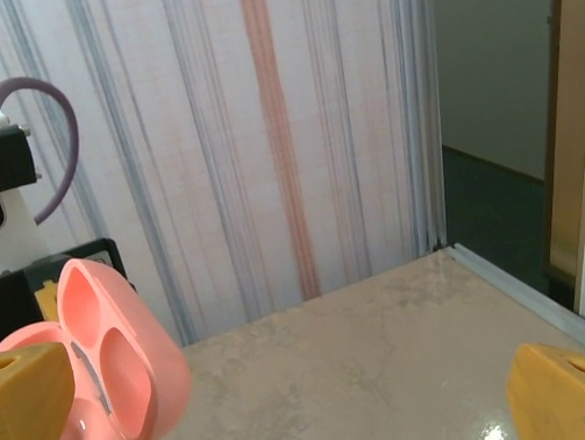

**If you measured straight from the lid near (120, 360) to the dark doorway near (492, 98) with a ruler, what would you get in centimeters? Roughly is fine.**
About 308 cm.

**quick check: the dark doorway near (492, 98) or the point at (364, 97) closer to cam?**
The point at (364, 97).

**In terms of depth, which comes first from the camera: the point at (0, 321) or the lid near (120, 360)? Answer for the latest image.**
The lid near (120, 360).

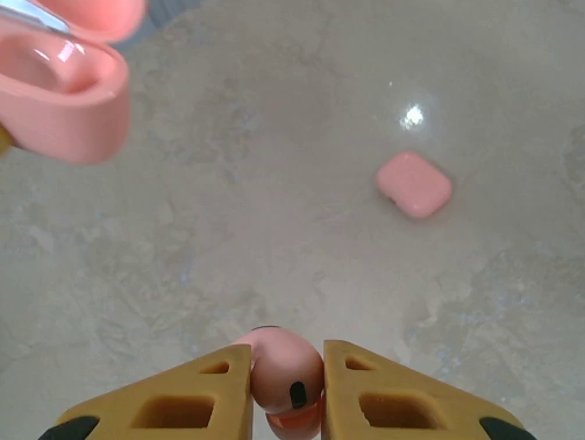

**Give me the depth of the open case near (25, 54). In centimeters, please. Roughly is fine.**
About 10 cm.

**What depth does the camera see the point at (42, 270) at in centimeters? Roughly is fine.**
About 45 cm.

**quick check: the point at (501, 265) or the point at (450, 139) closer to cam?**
The point at (501, 265).

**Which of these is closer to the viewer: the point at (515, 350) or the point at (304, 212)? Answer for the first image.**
The point at (515, 350).

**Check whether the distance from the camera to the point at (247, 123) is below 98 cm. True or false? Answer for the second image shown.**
True.

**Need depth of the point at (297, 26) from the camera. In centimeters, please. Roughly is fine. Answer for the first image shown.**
About 66 cm.

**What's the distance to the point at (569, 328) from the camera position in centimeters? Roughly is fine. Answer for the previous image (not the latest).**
About 60 cm.

